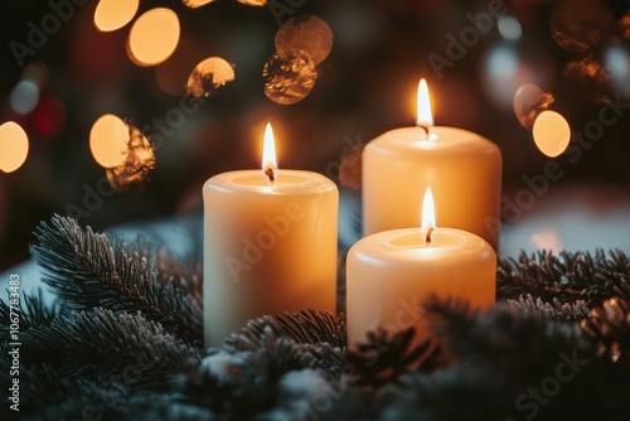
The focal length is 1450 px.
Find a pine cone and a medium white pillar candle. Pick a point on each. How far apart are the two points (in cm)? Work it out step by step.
Pine cone: at (391, 357), depth ≈ 64.7 cm
Medium white pillar candle: at (266, 246), depth ≈ 75.7 cm
Difference across the image ≈ 7.6 cm
Depth difference = 75.7 − 64.7 = 11.0 cm
Straight-line distance = √(difference across the image² + depth difference²) = √(7.6² + 11.0²) = 13.4 cm
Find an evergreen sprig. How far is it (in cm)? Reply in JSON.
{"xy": [110, 349], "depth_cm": 71.5}
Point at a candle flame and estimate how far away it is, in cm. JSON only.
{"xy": [269, 154], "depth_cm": 80.5}
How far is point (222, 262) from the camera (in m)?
0.770
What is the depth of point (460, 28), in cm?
106.7
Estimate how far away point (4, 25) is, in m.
1.010
